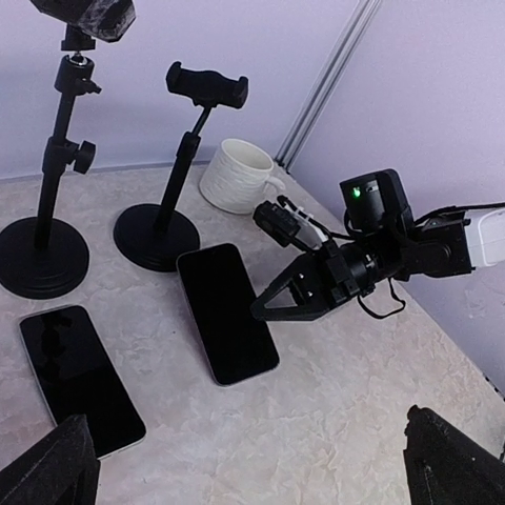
required lateral move for the stand @ [154, 234]: Left.
the phone @ [79, 381] side relative to gripper (left/right): Left.
end effector to the phone @ [79, 381] axial: 5.8 inches.
